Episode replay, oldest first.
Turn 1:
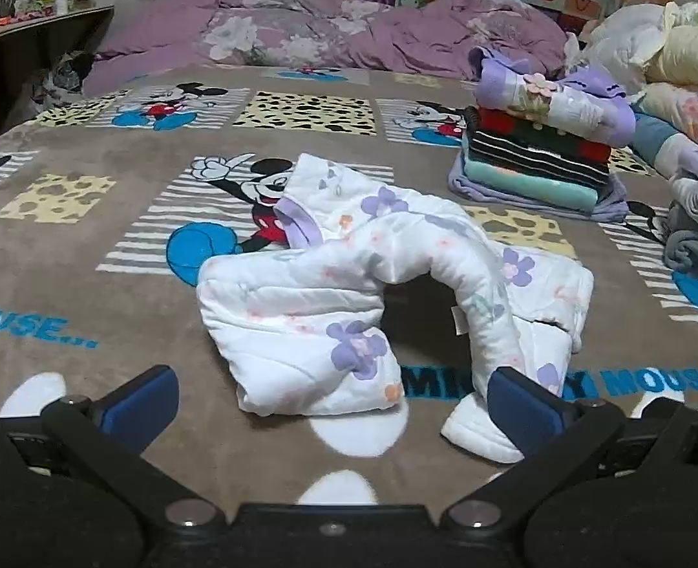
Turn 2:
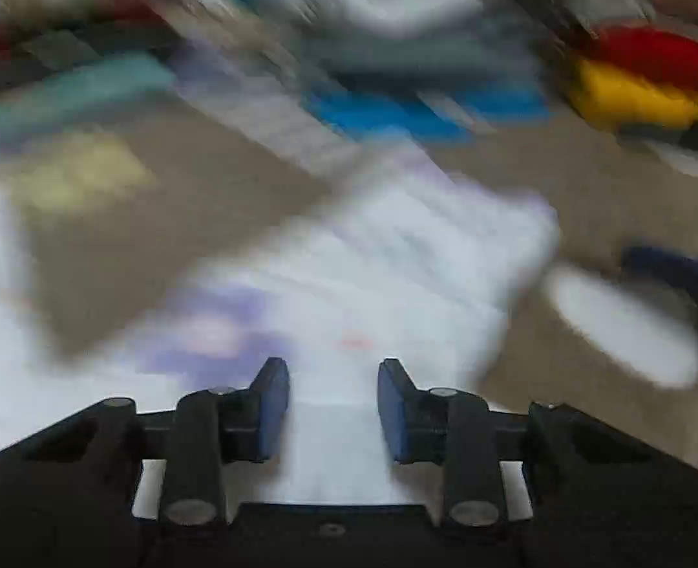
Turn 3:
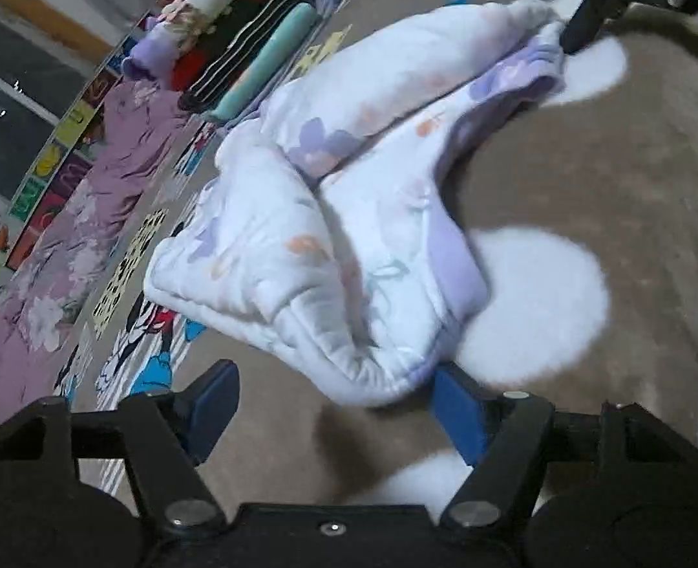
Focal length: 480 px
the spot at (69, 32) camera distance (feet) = 5.0
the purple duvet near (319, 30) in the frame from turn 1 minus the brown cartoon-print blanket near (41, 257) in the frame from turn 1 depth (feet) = 3.3
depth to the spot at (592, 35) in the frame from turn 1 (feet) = 4.2
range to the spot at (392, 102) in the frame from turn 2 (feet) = 1.3
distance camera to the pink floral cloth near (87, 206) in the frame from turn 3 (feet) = 4.6
